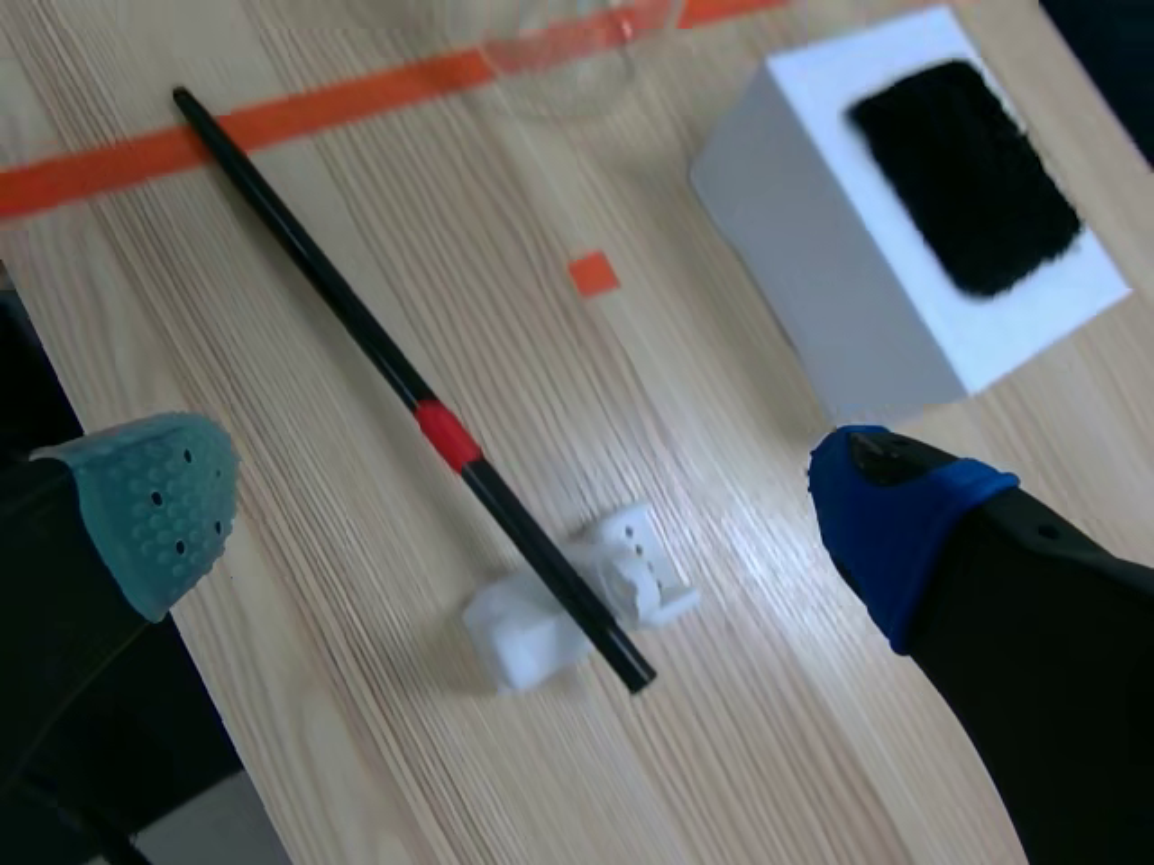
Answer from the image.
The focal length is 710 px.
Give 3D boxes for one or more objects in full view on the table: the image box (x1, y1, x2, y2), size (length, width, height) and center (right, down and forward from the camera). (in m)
- white box: [691, 7, 1129, 420]; [0.151, 0.106, 0.084]; [0.142, -0.092, 0.317] m

